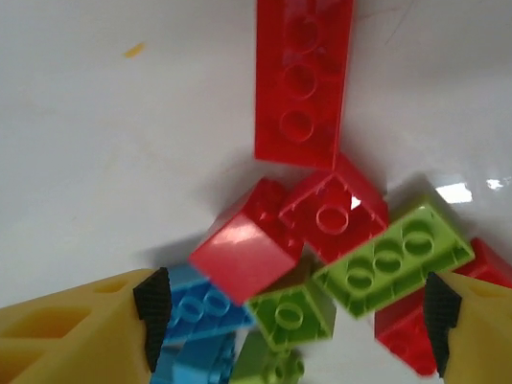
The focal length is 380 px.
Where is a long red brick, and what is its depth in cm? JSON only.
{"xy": [305, 73], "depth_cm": 13.1}
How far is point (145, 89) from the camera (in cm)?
17.1
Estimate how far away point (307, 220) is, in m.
0.154
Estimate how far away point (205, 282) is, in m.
0.184
